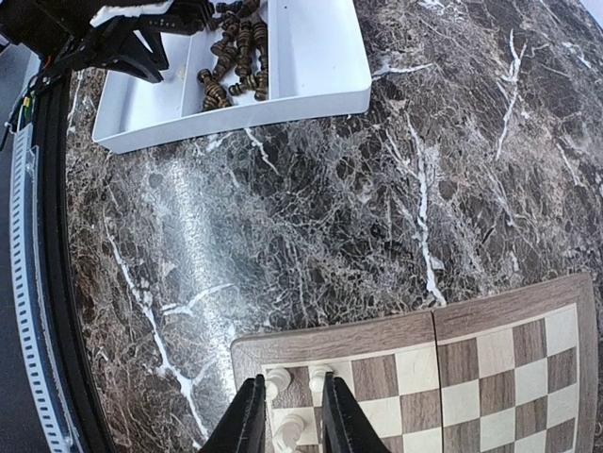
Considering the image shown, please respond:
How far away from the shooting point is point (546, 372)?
0.17 meters

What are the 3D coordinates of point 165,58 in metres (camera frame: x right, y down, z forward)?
(-0.130, -0.171, 0.281)

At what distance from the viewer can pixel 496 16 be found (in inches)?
10.03

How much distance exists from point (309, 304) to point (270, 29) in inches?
9.96

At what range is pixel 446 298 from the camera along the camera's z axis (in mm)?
221

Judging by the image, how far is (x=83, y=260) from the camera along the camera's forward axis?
28.7 centimetres

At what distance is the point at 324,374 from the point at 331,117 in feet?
0.67

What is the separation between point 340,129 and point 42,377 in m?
0.42

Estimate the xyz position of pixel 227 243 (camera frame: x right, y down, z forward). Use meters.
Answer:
(-0.053, 0.013, 0.260)

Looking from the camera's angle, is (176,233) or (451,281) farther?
(176,233)

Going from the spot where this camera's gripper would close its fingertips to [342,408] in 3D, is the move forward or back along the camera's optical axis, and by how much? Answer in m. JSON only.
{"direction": "back", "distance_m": 0.019}

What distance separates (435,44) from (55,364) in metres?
0.52

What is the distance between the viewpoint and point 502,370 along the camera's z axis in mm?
179

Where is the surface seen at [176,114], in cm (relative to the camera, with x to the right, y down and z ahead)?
(-11.5, -11.2, 29.5)

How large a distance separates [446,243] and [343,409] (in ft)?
0.62

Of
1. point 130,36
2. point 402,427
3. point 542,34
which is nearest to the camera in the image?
point 402,427

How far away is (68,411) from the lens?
258mm

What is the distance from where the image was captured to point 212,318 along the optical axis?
0.25m

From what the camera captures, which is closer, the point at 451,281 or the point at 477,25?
the point at 451,281

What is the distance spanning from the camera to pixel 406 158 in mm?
246

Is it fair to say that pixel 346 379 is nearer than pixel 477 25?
Yes

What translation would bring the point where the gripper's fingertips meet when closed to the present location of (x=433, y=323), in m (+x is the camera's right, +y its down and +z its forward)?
(0.094, 0.012, 0.103)

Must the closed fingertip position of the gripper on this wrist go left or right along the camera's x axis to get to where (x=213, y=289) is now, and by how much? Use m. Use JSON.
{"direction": "left", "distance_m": 0.065}

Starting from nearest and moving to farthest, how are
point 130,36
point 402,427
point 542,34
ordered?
point 402,427, point 130,36, point 542,34

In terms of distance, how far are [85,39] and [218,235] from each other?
0.20 metres

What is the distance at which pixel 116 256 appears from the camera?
0.916 feet

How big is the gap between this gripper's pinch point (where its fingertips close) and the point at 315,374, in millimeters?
117
